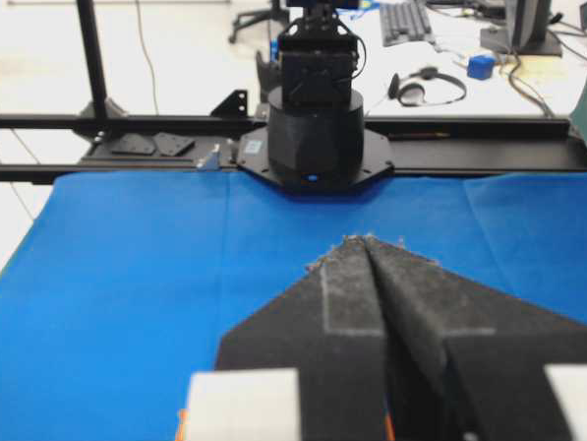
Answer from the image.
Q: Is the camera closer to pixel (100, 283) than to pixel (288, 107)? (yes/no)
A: yes
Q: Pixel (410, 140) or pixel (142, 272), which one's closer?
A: pixel (142, 272)
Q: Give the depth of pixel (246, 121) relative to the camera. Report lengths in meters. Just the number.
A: 0.737
